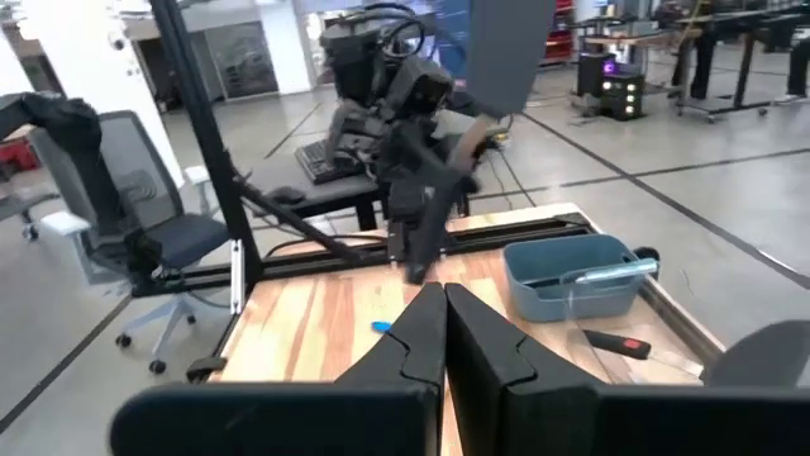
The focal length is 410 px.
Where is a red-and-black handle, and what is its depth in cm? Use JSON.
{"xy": [620, 342], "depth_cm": 54.4}
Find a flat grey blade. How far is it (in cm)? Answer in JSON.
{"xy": [506, 52], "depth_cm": 29.8}
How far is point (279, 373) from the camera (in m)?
0.643
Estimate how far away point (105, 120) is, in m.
1.944
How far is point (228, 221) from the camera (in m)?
0.839
